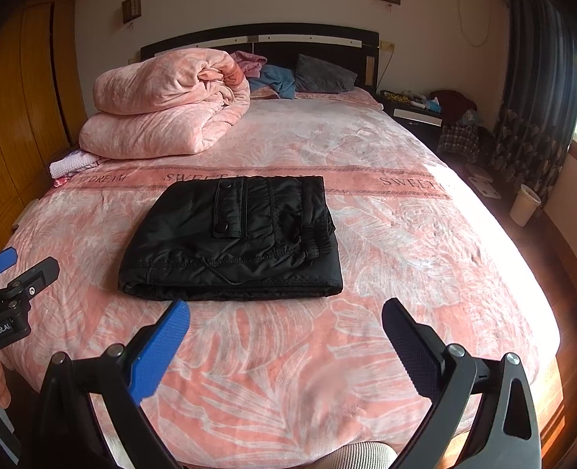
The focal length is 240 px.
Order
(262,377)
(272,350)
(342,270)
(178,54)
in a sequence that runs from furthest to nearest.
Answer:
1. (178,54)
2. (342,270)
3. (272,350)
4. (262,377)

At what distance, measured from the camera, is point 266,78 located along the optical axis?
1241mm

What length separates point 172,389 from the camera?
0.224 m

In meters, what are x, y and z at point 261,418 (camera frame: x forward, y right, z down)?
(0.204, -0.030, 0.205)

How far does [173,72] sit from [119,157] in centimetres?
37.2

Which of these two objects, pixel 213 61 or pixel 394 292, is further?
pixel 213 61

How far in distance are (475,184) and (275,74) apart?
176.7 centimetres

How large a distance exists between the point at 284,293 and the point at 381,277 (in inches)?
6.34

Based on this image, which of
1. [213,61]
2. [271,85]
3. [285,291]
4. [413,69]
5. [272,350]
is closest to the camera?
[272,350]

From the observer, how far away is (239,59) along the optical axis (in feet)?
4.167

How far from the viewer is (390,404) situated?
20.4 centimetres

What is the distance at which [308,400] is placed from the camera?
22.2 centimetres

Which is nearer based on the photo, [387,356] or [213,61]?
[387,356]

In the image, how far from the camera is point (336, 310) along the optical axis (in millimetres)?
317

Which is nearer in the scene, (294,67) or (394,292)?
(394,292)

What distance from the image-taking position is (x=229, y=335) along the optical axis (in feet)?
0.942

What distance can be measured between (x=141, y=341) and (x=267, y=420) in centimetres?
21.3

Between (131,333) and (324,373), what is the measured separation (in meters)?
0.280

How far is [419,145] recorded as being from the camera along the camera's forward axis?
0.850 meters

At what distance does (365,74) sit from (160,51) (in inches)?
65.92

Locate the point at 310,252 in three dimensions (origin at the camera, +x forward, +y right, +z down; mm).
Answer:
(301, 28, 23)

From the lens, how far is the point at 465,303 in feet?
1.008

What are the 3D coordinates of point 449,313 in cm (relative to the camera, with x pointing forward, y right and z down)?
(29.8, 25.7, 12.5)
